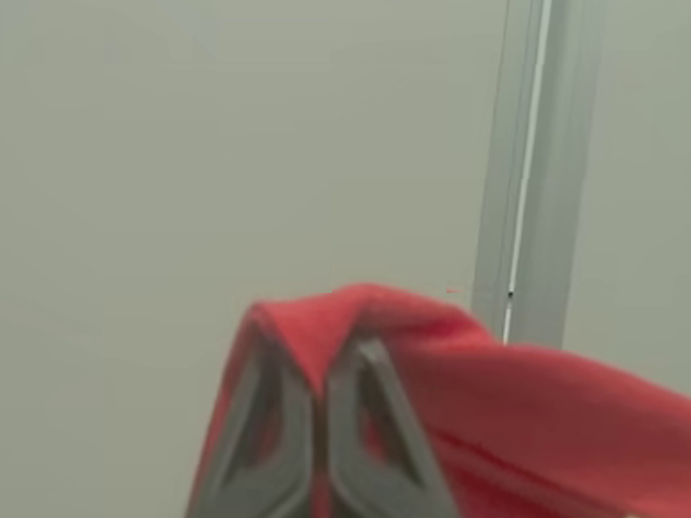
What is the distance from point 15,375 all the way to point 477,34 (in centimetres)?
35.4

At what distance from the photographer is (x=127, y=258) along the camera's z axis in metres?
0.512

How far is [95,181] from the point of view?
498 millimetres

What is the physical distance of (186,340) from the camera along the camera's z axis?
20.99 inches

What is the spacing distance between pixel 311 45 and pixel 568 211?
0.208 meters

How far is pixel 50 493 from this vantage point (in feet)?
1.685

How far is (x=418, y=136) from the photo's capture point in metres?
0.561

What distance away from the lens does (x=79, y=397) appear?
0.515 metres

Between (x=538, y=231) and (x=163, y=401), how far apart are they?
0.885 feet

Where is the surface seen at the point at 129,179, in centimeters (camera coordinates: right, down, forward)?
(-12.4, -4.5, 50.4)

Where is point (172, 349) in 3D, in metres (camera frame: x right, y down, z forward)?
(-0.105, 0.056, 0.531)

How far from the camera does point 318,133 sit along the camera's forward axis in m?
0.538

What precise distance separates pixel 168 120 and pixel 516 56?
0.231 meters

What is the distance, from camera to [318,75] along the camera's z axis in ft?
1.756

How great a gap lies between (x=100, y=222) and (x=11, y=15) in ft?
0.397

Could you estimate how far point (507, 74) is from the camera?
577 mm

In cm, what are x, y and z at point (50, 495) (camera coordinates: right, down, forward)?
(-17.5, 14.1, 51.4)
